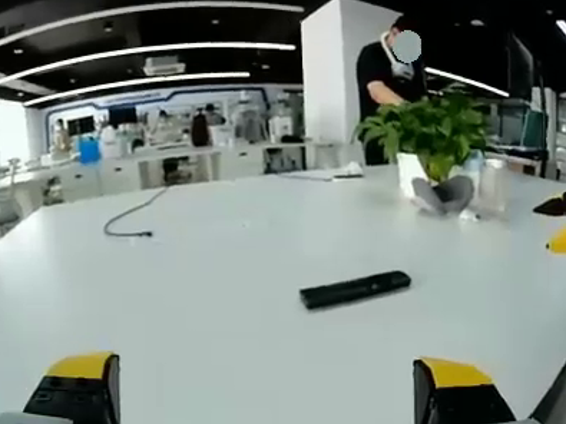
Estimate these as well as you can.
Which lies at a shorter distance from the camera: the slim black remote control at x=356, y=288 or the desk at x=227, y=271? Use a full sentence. The nearer to the camera, of the slim black remote control at x=356, y=288 and the desk at x=227, y=271, is the slim black remote control.
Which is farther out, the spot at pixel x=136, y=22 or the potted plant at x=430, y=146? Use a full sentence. Out of the spot at pixel x=136, y=22 and the potted plant at x=430, y=146, the one further from the camera is the spot at pixel x=136, y=22.
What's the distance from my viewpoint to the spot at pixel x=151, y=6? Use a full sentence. Along the camera's viewing axis, the spot at pixel x=151, y=6 is 2.49 m out.
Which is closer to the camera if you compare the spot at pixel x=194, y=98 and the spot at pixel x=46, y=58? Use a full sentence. Between the spot at pixel x=46, y=58 and the spot at pixel x=194, y=98, the nearer to the camera turns out to be the spot at pixel x=46, y=58.
